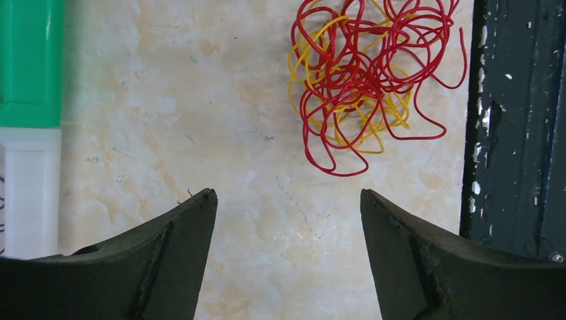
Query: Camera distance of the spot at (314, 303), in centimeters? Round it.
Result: 27cm
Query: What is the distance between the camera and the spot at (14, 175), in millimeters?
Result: 191mm
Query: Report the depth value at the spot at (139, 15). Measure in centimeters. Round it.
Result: 22cm
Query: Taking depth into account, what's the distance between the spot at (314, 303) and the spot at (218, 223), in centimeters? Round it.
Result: 12cm
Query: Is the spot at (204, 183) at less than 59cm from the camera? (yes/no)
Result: Yes
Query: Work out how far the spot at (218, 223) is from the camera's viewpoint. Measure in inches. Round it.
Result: 10in
